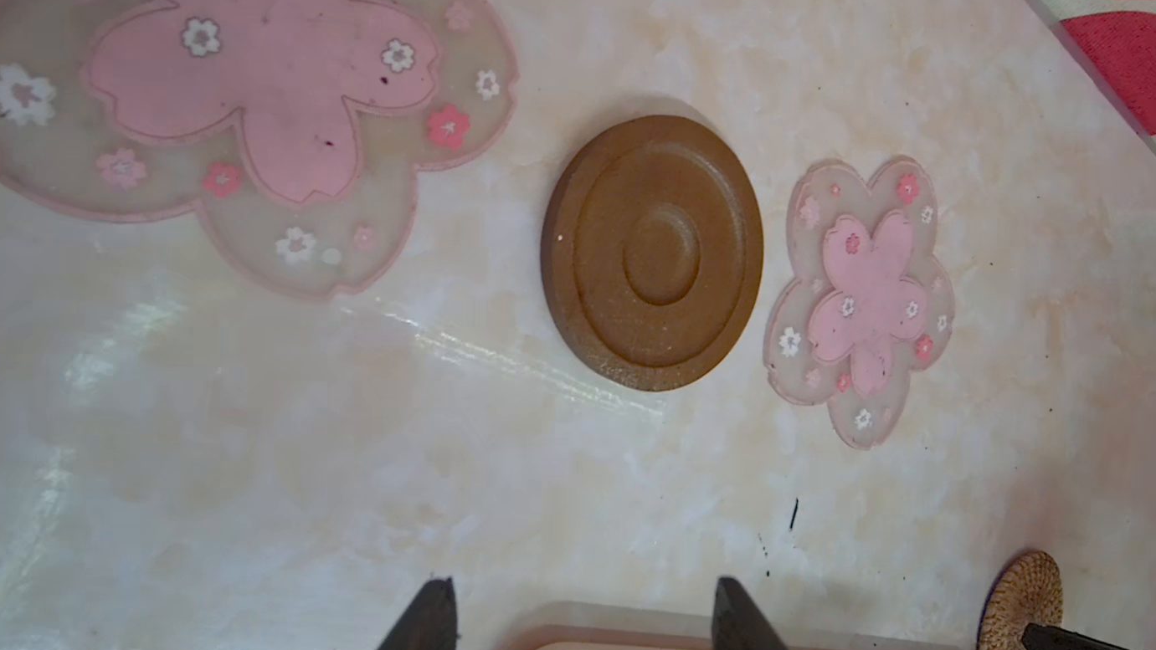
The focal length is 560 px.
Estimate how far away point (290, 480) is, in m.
0.19
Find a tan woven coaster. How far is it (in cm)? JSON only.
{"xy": [1027, 595], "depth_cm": 41.0}
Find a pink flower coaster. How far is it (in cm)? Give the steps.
Location: (860, 326)
Edges: (841, 436), (889, 162)
Size in the image = sqrt((889 - 841)^2 + (436 - 162)^2) = 278 px
Real size ≈ 14.6 cm
Depth = focal length * real size / size in the image = 560 * 14.6 / 278 = 29.4 cm
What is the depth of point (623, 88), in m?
0.24
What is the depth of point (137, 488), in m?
0.17
